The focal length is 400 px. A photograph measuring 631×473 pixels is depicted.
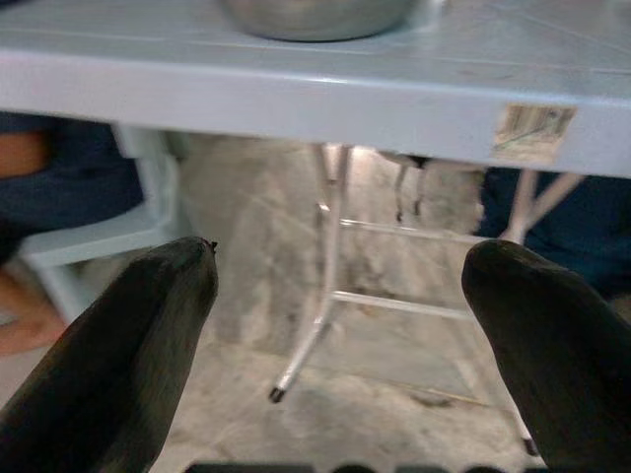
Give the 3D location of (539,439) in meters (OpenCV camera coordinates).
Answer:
(0.041, 0.038, 0.074)

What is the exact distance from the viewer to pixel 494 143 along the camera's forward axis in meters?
0.204

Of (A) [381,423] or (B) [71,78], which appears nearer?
(B) [71,78]

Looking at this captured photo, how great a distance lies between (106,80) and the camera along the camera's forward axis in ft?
0.769

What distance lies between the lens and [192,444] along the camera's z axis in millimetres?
803

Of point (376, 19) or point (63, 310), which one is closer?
point (376, 19)

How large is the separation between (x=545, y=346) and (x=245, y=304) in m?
0.995

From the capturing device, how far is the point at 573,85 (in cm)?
19.1

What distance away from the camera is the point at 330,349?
0.926m

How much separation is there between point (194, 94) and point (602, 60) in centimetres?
21.9

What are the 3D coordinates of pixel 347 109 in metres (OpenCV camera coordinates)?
(0.014, -0.065, 0.210)

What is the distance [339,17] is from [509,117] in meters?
0.114

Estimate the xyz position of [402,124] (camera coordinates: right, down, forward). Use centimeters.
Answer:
(4.2, -5.7, 20.8)

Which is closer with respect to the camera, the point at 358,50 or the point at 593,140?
the point at 593,140

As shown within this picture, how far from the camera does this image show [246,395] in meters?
0.864

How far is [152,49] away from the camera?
0.794 ft

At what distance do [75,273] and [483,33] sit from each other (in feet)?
3.084

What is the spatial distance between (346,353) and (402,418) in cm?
18.0

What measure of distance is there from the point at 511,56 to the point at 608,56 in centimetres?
5.0

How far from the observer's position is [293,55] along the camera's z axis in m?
0.229

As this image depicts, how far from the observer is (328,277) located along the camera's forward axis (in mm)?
834

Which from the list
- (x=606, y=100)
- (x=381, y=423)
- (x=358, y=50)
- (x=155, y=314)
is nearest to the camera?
(x=155, y=314)

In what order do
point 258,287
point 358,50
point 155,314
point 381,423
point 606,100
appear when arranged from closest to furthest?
point 155,314, point 606,100, point 358,50, point 381,423, point 258,287
